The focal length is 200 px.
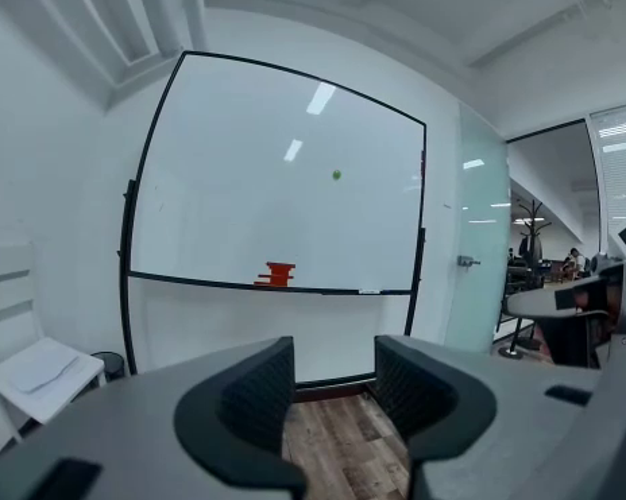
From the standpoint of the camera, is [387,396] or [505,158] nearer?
[387,396]

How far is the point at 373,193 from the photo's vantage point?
0.83 m

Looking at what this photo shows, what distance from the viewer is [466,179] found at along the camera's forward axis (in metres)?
1.32

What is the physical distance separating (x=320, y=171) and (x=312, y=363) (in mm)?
1065

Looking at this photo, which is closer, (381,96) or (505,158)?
(381,96)

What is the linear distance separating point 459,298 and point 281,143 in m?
1.62

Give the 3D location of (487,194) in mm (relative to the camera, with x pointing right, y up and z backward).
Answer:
(1538, 482, -1393)

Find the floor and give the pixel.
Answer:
(346, 466)

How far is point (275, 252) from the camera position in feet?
2.44

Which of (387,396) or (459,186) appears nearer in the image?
(387,396)

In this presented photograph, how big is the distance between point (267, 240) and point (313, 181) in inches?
11.17

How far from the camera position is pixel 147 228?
0.62 metres

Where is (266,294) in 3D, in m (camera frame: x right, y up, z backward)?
(-0.245, -0.234, -1.063)

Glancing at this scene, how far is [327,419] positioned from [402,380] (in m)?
1.36

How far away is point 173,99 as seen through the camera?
591 mm

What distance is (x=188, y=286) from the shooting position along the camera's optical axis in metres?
0.97

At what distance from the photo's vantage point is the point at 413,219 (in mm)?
897

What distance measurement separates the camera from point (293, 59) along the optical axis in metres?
0.98
